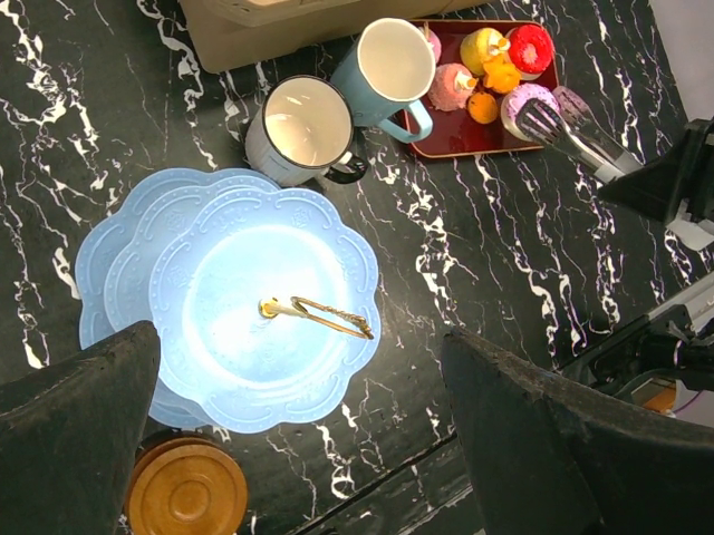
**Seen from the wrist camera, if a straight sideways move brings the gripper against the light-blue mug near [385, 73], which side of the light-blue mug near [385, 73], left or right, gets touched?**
left

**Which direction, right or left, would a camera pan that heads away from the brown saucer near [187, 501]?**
right

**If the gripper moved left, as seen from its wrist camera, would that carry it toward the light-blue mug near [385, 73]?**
no

